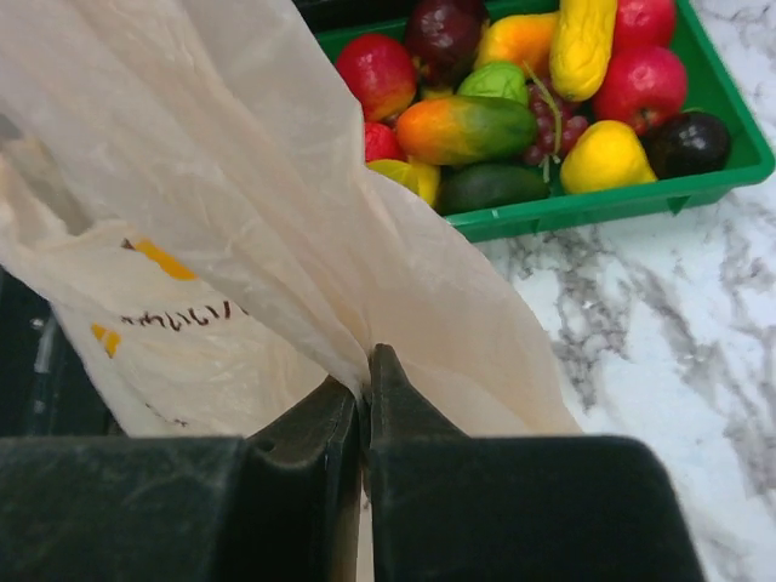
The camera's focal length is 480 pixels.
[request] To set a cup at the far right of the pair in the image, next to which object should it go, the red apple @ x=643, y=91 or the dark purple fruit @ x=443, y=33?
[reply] The red apple.
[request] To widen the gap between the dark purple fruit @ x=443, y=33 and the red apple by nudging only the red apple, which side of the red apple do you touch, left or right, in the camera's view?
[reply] Left.
